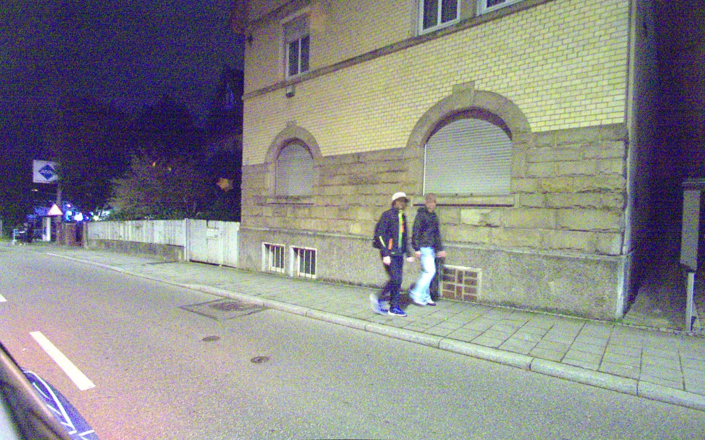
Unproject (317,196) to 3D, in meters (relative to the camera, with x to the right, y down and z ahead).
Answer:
(-0.72, -0.52, 8.82)

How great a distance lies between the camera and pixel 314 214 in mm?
8819

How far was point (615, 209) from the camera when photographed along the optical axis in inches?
194

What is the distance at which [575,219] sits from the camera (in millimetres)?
5272

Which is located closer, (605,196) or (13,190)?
(605,196)

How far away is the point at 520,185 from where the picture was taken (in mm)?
5743

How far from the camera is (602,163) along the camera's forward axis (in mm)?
5082

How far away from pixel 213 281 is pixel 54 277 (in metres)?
5.62

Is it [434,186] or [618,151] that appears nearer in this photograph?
[618,151]

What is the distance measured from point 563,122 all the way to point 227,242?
950 cm

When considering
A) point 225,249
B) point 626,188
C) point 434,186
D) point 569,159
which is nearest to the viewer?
point 626,188

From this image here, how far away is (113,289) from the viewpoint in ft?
27.5

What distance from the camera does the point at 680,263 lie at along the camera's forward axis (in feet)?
30.5

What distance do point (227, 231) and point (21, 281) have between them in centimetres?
555

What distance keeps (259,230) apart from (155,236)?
7231 millimetres

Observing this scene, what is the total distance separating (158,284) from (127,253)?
949 centimetres

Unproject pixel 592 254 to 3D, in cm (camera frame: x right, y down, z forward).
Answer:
(343, 49, 512)

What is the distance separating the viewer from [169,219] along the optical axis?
15.7m

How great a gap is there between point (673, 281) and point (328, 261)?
7.13 m

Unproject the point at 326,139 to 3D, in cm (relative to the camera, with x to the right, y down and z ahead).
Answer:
(-48, -183, 864)

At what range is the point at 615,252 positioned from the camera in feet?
16.2

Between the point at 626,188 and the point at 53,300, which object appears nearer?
the point at 626,188

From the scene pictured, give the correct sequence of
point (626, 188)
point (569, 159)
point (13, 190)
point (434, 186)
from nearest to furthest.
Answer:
point (626, 188) → point (569, 159) → point (434, 186) → point (13, 190)
